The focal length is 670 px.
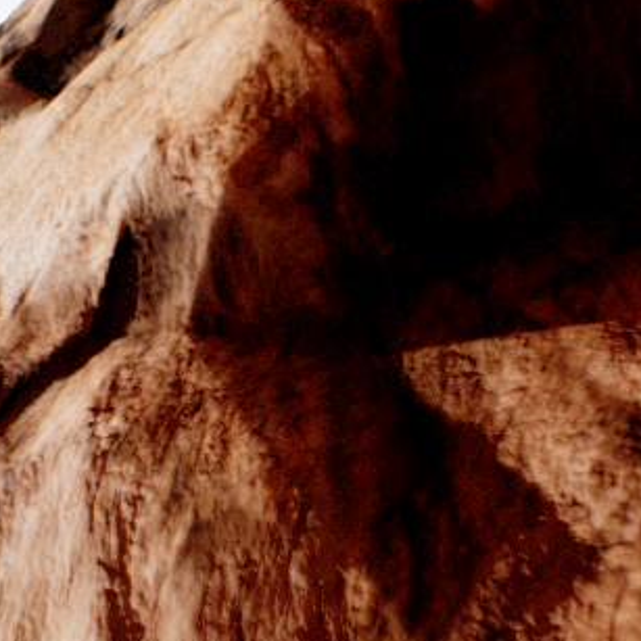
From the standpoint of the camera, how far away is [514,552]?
7.31ft

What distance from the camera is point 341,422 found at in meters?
2.80

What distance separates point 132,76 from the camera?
215 inches

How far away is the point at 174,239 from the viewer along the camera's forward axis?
11.9ft

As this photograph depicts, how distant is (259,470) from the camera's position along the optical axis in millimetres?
2639

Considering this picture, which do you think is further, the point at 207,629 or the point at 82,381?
the point at 82,381

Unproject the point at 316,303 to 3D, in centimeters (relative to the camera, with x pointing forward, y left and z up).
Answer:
(339, 1, 6)

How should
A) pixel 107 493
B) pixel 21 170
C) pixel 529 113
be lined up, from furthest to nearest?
pixel 21 170, pixel 529 113, pixel 107 493

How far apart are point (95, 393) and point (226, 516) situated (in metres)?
1.23

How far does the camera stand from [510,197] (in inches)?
141

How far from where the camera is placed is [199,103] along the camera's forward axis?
3.83 metres

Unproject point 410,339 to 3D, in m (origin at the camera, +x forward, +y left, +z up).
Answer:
(3.19, -0.44, -0.11)

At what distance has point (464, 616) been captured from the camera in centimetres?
214

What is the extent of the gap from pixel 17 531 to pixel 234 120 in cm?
234

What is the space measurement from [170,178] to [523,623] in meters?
2.76

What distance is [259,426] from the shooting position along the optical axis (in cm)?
280

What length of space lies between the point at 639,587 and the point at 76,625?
2.29 meters

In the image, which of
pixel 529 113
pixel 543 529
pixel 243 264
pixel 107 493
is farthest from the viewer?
pixel 529 113

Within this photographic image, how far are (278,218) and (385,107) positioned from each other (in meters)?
0.79

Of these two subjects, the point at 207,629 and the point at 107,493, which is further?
the point at 107,493

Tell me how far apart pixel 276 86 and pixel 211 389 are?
1586 millimetres

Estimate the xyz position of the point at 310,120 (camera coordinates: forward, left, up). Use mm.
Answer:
(3518, 38, 962)

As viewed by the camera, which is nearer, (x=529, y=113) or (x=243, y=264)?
(x=243, y=264)
